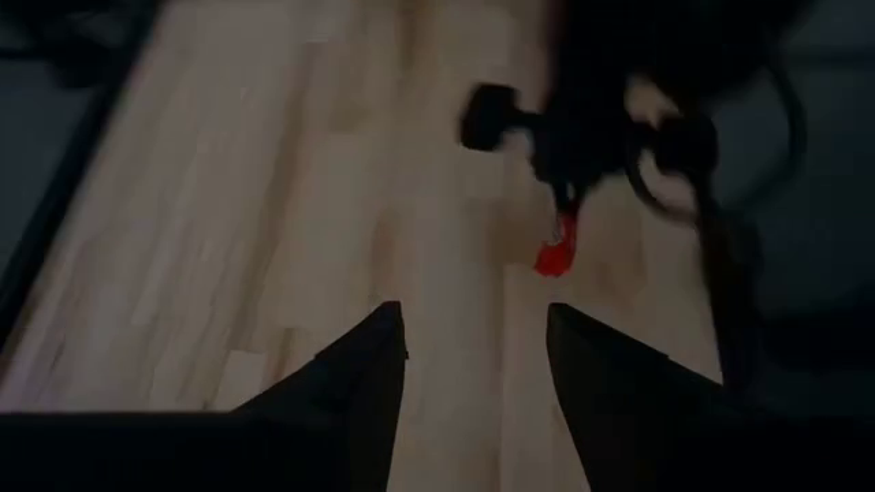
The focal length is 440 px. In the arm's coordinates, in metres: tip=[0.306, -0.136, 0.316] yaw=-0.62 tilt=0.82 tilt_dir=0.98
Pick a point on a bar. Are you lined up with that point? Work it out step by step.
Bar: at (554, 252)
Going straight down, the gripper lands at: (467, 434)
Error right in the picture ≈ 0.095 m
Error up in the picture ≈ 0.172 m
Picture right, in the arm's axes = (cos(yaw), sin(yaw)) = (cos(-0.62), sin(-0.62)) = (0.814, -0.581)
Picture up, in the arm's axes = (-sin(yaw), cos(yaw)) = (0.581, 0.814)
Move = error right × picture right + error up × picture up = 0.095 × (0.814, -0.581) + 0.172 × (0.581, 0.814) = (0.177, 0.085) m
New position = tip + move = (0.306, -0.136) + (0.177, 0.085) = (0.483, -0.051) m
Length of the move = √(0.177² + 0.085²) = 0.196 m
Lined up (within 0.02 m)? 0.196 ≥ 0.02, so no
